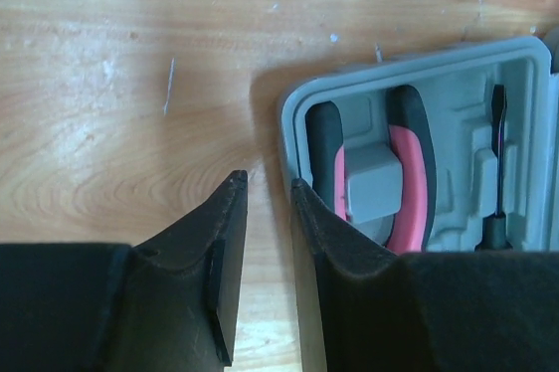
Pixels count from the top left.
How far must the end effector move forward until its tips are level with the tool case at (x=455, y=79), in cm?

About 5.3 cm along the axis.

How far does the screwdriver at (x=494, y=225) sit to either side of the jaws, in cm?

Roughly 11.4 cm right.

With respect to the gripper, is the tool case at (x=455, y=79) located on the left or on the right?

For the tool case at (x=455, y=79), it's right.

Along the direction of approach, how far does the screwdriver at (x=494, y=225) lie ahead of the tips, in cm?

Approximately 1.1 cm.

